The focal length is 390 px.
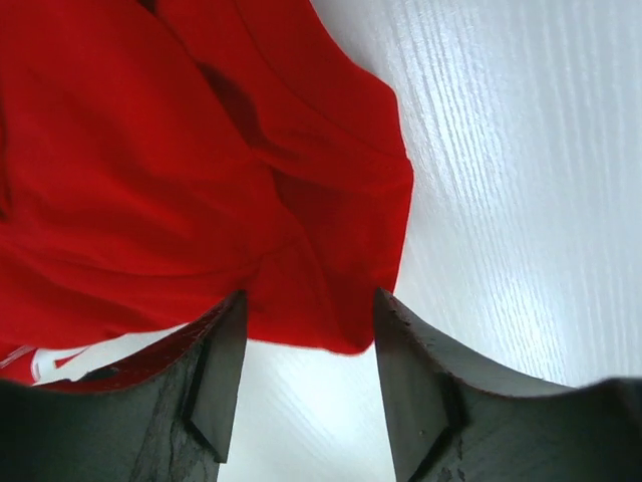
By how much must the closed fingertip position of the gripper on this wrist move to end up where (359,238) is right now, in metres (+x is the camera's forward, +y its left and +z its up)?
(0.003, -0.019, 0.022)

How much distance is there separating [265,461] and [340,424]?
0.216 ft

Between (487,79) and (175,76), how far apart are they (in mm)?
107

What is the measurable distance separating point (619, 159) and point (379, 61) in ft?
0.333

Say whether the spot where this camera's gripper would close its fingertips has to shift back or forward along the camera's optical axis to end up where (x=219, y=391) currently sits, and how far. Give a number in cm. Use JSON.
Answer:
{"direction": "back", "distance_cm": 4.5}

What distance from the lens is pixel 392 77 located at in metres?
0.137

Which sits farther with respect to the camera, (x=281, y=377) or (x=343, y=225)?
(x=281, y=377)

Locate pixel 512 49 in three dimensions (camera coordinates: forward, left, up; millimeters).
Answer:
(132, -65, 66)

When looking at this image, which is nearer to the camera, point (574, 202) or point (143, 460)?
point (143, 460)

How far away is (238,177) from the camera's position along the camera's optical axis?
143mm

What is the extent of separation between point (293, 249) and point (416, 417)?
0.085 meters

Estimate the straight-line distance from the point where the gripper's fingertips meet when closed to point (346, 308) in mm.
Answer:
22

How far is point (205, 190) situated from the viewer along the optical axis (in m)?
0.144

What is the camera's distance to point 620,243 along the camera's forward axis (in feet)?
0.559

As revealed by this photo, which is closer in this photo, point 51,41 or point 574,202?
point 51,41

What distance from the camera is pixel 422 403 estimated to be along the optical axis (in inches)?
3.32

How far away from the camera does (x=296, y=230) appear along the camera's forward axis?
15.5cm

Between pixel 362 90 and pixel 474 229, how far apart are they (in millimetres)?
78

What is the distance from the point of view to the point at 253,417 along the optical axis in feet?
0.780

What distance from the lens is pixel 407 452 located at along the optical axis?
0.098 meters

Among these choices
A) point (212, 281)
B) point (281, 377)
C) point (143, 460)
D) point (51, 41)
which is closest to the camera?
point (143, 460)

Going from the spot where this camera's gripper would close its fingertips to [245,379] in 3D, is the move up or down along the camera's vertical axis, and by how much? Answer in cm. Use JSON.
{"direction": "down", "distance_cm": 5.5}

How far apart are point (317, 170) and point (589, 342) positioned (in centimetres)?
17.1

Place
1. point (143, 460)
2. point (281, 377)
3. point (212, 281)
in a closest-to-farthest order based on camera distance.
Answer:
1. point (143, 460)
2. point (212, 281)
3. point (281, 377)

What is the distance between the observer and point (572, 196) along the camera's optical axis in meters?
0.159

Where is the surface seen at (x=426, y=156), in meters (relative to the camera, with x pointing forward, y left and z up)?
(0.151, -0.041, 0.034)

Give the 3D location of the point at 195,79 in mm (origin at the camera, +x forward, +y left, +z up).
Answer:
(131, 42, 55)
